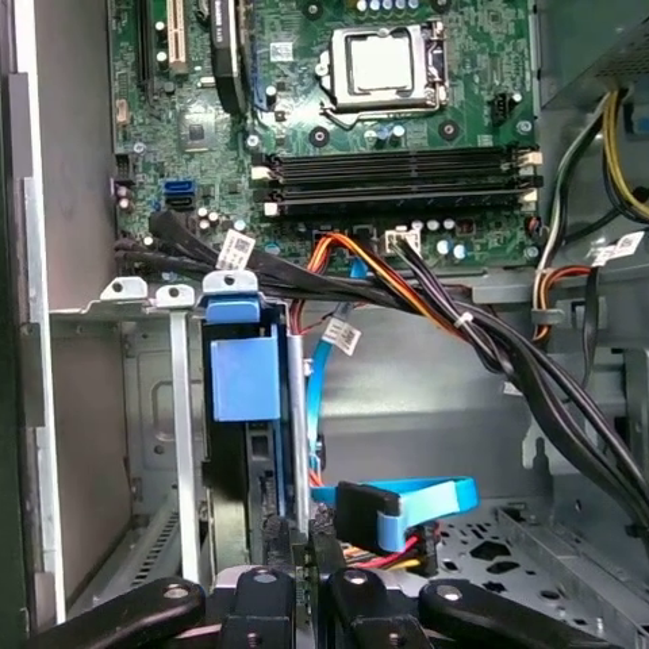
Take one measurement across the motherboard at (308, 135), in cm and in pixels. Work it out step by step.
Real span ~ 24.3 cm
Edges: (115, 135), (534, 135)
Apparent span = 534 - 115 = 419 px
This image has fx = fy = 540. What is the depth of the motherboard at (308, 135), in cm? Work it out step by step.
Depth = focal length * real span / apparent span = 540 * 24.3 / 419 = 31.3 cm
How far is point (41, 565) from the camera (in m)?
0.16
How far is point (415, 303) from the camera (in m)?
0.26
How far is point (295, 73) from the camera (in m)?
0.31
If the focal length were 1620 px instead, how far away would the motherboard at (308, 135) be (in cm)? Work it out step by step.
Depth = focal length * real span / apparent span = 1620 * 24.3 / 419 = 94.0 cm
